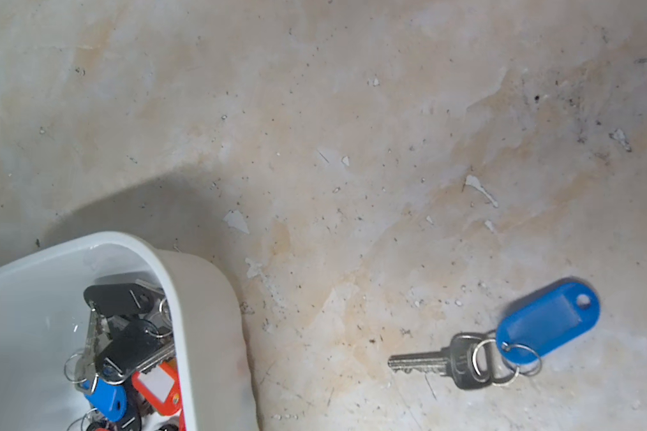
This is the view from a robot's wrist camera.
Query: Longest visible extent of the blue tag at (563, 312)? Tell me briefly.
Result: It's about 0.048 meters long.
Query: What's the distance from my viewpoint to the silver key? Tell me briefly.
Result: It's 0.212 meters away.
